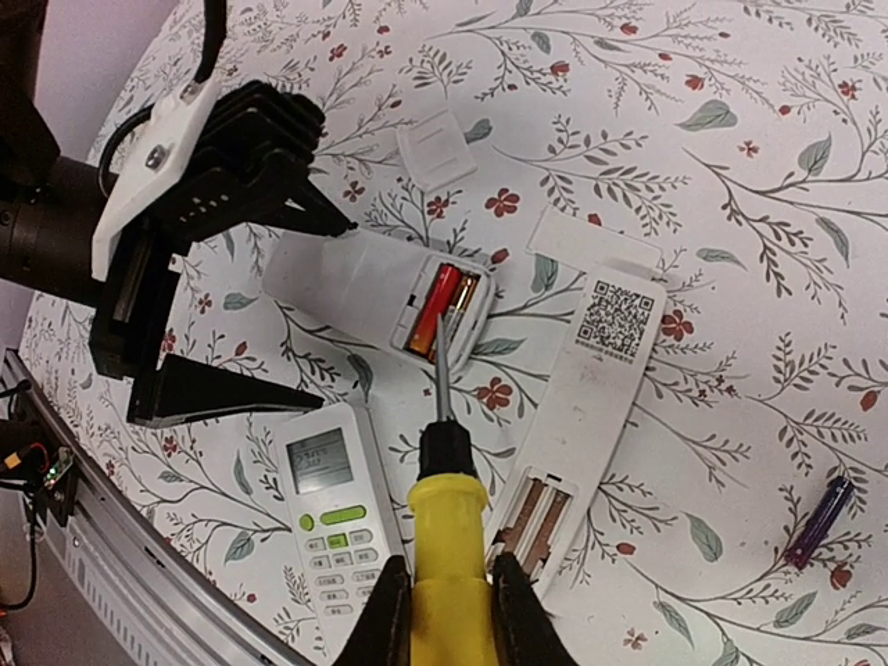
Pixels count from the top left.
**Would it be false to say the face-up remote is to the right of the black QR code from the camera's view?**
Yes

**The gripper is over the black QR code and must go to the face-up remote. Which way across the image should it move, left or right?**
Left

